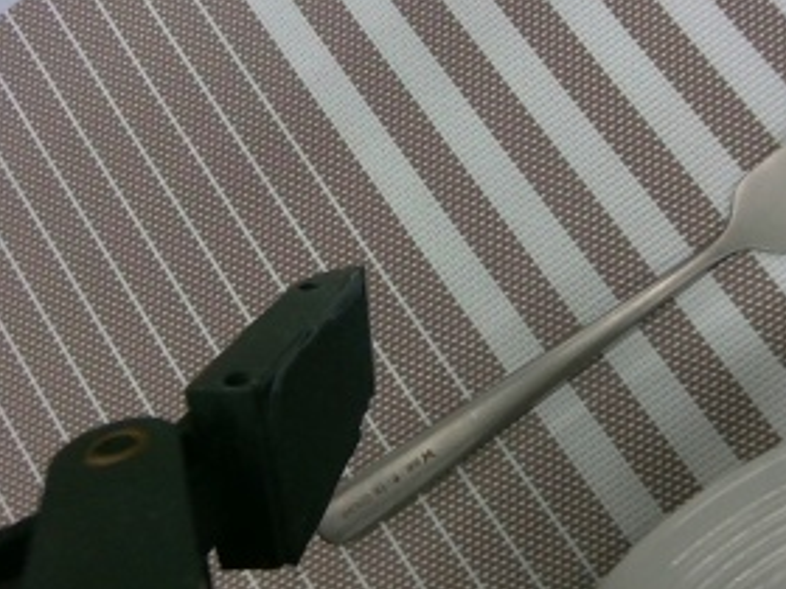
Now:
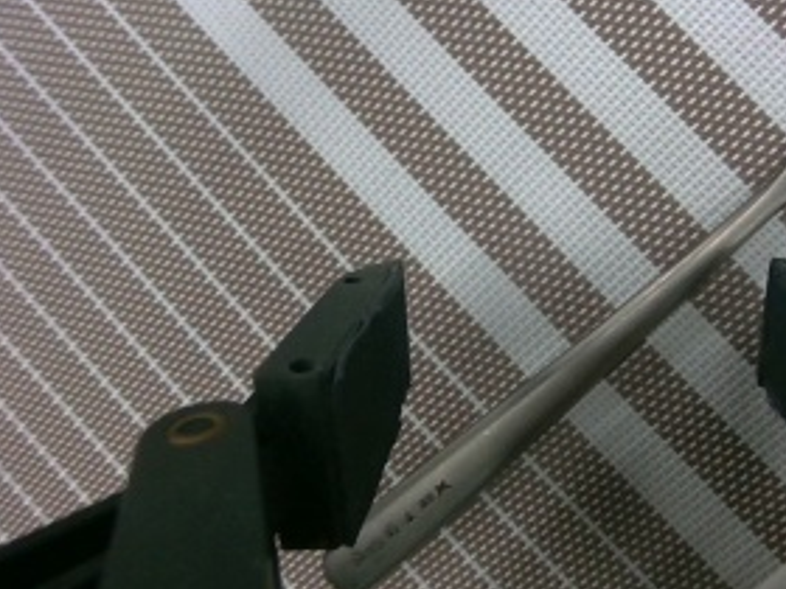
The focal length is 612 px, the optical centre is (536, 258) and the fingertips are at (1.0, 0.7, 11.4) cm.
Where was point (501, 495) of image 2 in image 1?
[473, 470]
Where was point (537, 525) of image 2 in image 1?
[499, 500]
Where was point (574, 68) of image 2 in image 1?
[574, 148]
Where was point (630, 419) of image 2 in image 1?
[584, 417]
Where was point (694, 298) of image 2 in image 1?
[644, 327]
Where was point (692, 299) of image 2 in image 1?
[642, 328]
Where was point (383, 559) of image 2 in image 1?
[368, 514]
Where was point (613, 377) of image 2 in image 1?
[575, 382]
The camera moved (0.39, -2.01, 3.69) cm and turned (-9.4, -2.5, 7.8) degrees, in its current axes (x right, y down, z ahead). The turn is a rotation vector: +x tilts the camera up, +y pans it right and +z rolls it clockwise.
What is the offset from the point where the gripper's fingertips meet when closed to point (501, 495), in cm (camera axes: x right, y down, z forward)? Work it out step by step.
Match in image 1: (473, 470)
Lens distortion: small
Without the rotation = (473, 470) rotated by (9.4, 2.5, -7.8) degrees = (523, 367)
Disparity in y = 367 − 495 = -128 px
Pixels from centre = 367 − 258 = 109 px
Depth = (focal length × move down − pixels from centre × move ahead) / disparity = (612 × (-2.01) − 109 × 3.69) / (-128) = (-1230.12 − 402.21) / (-128) = -1632.33 / (-128) = 12.8 cm
Right of the camera = (x − centre x) × depth / focal length = (501 − 536) × 12.8 / 612 = -0.7 cm
Down from the camera = (y − centre y) × depth / focal length = (495 − 258) × 12.8 / 612 = 5.0 cm
Offset = (right, down, depth) − fingertips = (-0.7, 5.0, 12.8) − (1.0, 0.7, 11.4) = (-1.7, 4.3, 1.4) cm
Would the fingertips close on that exact spot? no
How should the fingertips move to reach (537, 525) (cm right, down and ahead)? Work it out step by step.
Match in image 1: (499, 500)
Lens distortion: small
Without the rotation = (499, 500) rotated by (9.4, 2.5, -7.8) degrees = (552, 391)
Disparity in y = 391 − 525 = -134 px
Pixels from centre = 391 − 258 = 133 px
Depth = (focal length × move down − pixels from centre × move ahead) / disparity = (612 × (-2.01) − 133 × 3.69) / (-134) = (-1230.12 − 490.77) / (-134) = -1720.89 / (-134) = 12.8 cm
Right of the camera = (x − centre x) × depth / focal length = (537 − 536) × 12.8 / 612 = 0.0 cm
Down from the camera = (y − centre y) × depth / focal length = (525 − 258) × 12.8 / 612 = 5.6 cm
Offset = (right, down, depth) − fingertips = (0.0, 5.6, 12.8) − (1.0, 0.7, 11.4) = (-1.0, 4.9, 1.4) cm
Would the fingertips close on that exact spot? no
